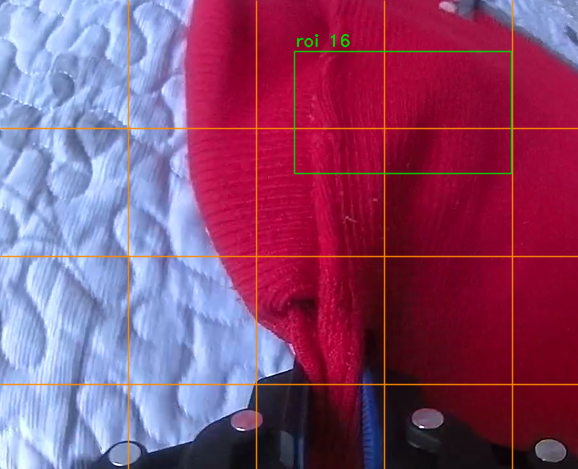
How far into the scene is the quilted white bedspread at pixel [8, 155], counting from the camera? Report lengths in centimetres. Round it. 14
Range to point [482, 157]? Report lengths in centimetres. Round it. 15
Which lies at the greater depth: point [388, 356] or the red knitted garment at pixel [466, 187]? red knitted garment at pixel [466, 187]
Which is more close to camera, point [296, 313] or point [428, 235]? point [296, 313]
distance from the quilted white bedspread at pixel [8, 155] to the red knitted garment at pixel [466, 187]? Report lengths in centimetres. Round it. 19
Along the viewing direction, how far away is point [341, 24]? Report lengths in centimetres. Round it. 16
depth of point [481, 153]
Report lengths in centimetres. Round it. 15
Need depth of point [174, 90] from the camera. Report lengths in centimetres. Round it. 16
